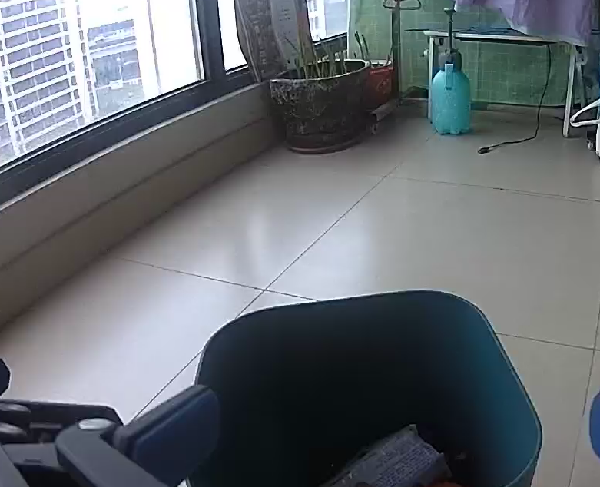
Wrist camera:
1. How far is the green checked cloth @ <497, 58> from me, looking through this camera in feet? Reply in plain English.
Maybe 5.6 ft.
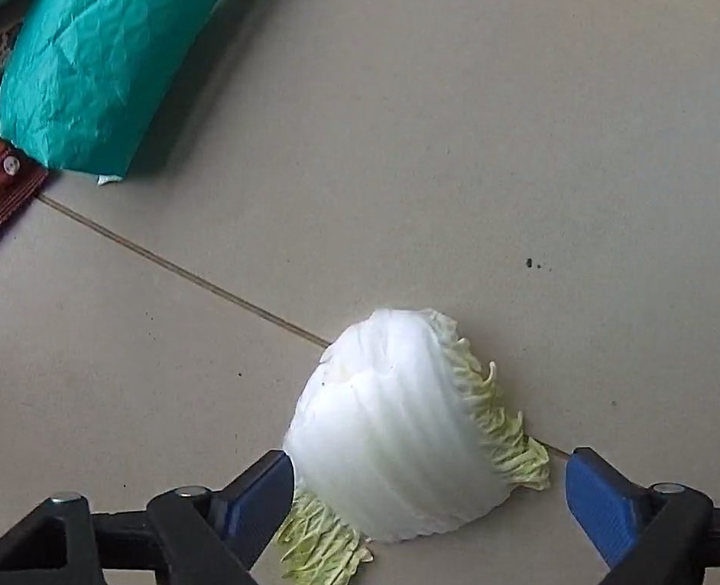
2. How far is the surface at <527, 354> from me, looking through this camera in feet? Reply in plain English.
Maybe 0.7 ft.
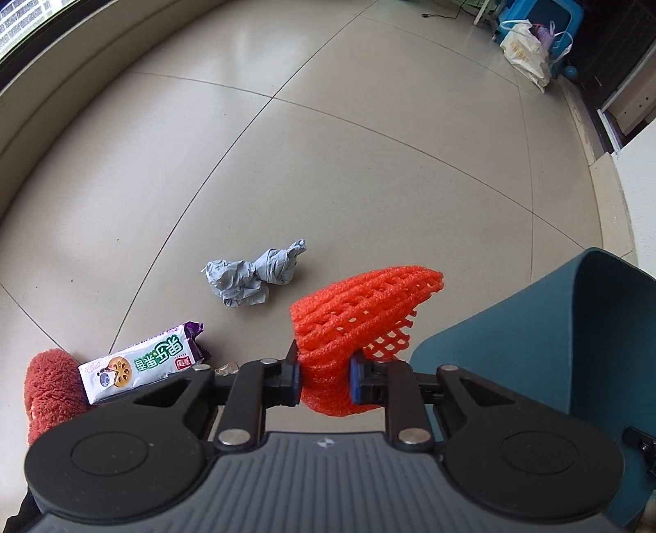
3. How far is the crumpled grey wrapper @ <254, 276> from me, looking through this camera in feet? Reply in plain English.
Maybe 1.2 ft.
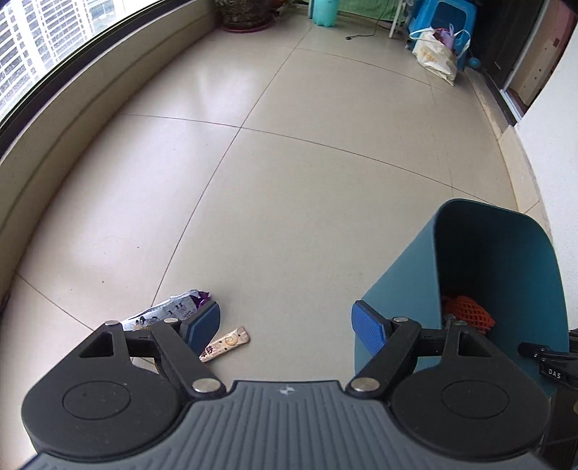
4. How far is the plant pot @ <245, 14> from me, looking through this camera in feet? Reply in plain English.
Maybe 3.0 ft.
